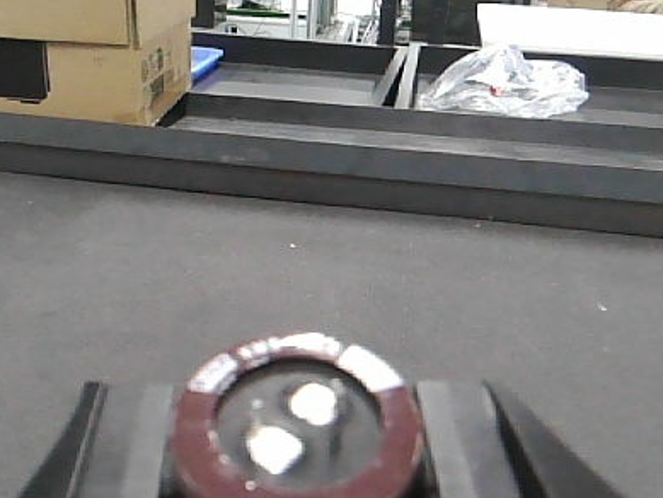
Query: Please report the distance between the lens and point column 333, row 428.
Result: The distance between the lens and point column 333, row 428 is 9.8 centimeters.
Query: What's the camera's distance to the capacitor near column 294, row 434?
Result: The z-distance from the camera to the capacitor near column 294, row 434 is 9.7 centimeters.
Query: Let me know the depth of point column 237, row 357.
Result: The scene depth at point column 237, row 357 is 10.6 centimeters.
